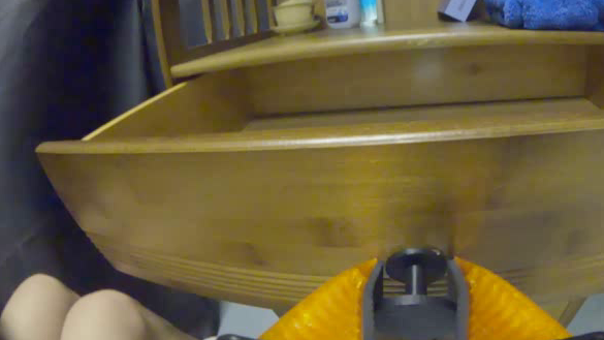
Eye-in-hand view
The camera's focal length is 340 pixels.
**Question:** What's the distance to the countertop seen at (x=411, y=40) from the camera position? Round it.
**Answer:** It's about 27 centimetres away.

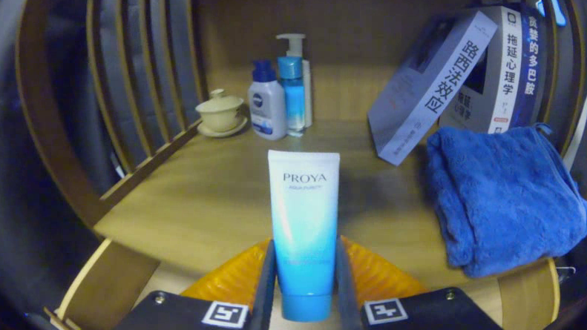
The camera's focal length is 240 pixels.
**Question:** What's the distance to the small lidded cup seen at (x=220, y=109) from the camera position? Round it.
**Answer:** It's about 37 centimetres away.

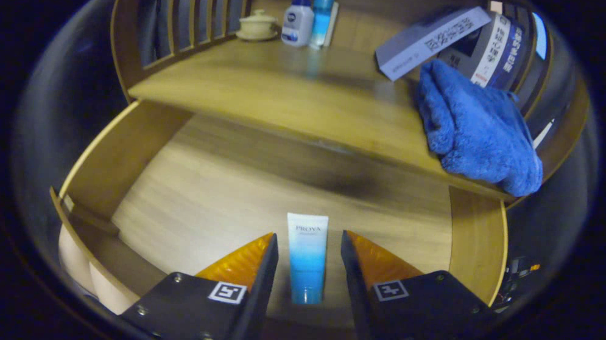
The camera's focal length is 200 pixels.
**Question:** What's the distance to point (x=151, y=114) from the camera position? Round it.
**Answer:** It's about 22 centimetres away.

